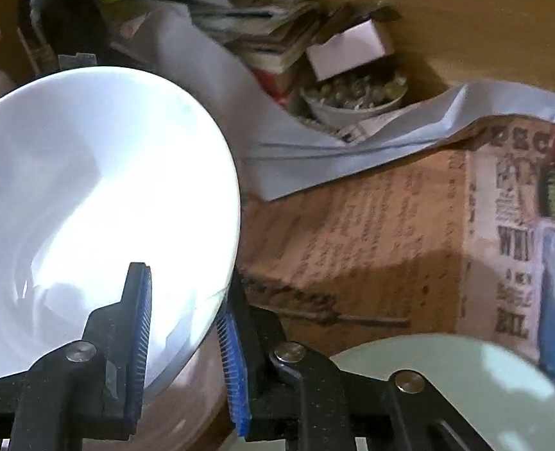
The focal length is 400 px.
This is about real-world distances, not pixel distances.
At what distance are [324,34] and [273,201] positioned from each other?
0.520 feet

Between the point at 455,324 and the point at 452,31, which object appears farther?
the point at 452,31

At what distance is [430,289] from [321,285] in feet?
0.245

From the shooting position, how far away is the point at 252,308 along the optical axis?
0.102m

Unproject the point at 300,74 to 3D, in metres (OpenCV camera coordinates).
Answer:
(0.027, -0.143, 0.362)

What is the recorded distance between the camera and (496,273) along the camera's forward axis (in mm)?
250

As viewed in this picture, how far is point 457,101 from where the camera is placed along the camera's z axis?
0.333 meters

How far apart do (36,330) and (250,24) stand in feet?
0.935

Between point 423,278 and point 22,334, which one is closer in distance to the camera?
point 22,334

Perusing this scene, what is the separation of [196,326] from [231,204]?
0.114 ft

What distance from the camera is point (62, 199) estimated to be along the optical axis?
159mm

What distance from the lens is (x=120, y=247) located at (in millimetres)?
151

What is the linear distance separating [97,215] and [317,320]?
0.149 meters

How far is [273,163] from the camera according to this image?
1.105ft

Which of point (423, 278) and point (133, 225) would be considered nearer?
point (133, 225)

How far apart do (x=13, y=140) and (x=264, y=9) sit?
24.9cm

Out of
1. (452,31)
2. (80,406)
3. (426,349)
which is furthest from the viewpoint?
(452,31)

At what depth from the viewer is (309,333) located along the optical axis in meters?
0.238

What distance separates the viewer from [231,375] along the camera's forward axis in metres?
0.085

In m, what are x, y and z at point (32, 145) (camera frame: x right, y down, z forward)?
(-0.107, -0.035, 0.148)

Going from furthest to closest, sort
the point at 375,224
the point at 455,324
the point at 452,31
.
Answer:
the point at 452,31
the point at 375,224
the point at 455,324

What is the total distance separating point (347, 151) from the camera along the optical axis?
0.339 meters

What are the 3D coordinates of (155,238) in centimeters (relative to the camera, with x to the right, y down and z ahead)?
(-4.7, 0.5, 14.9)
